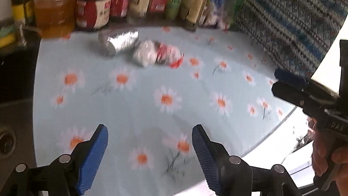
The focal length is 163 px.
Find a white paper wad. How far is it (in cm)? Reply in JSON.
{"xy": [146, 52], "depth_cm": 34.1}
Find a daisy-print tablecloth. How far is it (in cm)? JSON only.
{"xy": [139, 100], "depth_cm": 30.3}
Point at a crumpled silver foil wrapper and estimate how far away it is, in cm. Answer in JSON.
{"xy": [118, 41], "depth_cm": 33.4}
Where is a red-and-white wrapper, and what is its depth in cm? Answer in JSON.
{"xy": [170, 55], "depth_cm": 35.7}
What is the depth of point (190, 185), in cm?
21.8
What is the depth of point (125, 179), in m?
0.21
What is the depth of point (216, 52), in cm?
48.1
